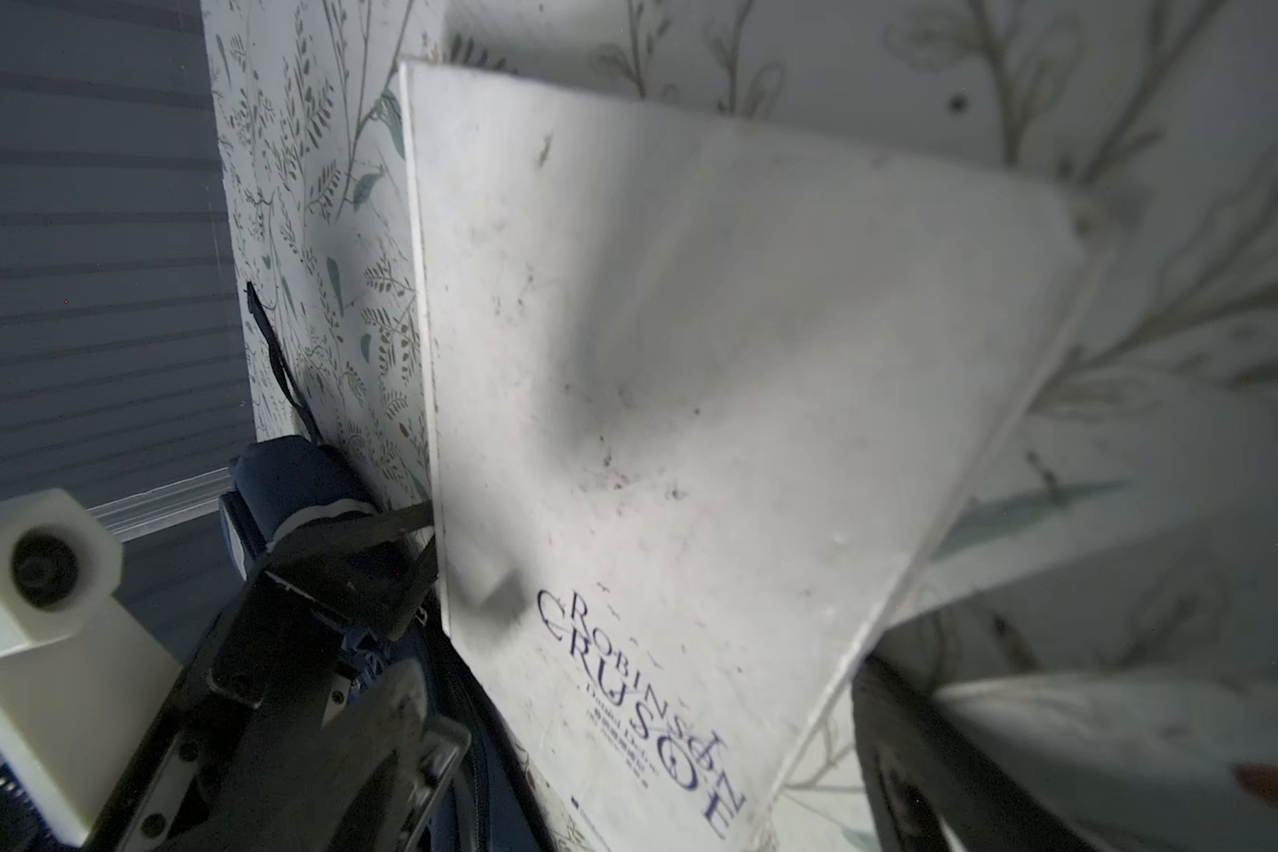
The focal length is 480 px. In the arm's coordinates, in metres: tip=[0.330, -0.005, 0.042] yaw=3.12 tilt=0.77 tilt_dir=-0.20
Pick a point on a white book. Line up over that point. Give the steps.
White book: at (745, 324)
Going straight down, the gripper lands at: (691, 638)
Offset right in the picture ~ 0.008 m
Offset up in the picture ~ 0.065 m
Picture right, in the arm's axes = (cos(yaw), sin(yaw)) = (cos(3.12), sin(3.12)) = (-1.000, 0.022)
Picture up, in the arm's axes = (-sin(yaw), cos(yaw)) = (-0.022, -1.000)
Move = offset right * picture right + offset up * picture up = 0.008 * (-1.000, 0.022) + 0.065 * (-0.022, -1.000) = (-0.009, -0.065) m
Goal = tip + move = (0.330, -0.005) + (-0.009, -0.065) = (0.321, -0.070) m
Length of the move = sqrt((-0.009)**2 + (-0.065)**2) = 0.066 m
Lined up before moving (within 0.02 m)? 0.066 >= 0.02, so no
